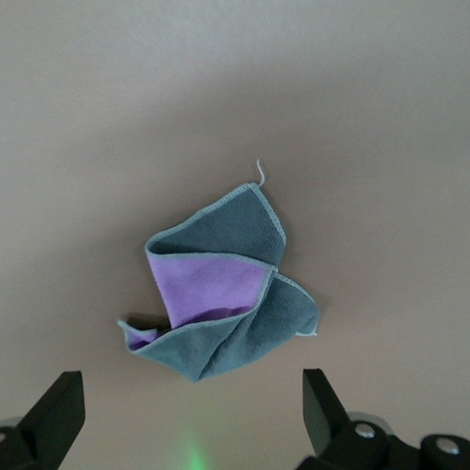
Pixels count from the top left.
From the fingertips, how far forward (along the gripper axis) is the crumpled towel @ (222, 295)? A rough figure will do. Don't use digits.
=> Nineteen centimetres.
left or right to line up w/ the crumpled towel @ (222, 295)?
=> Right.
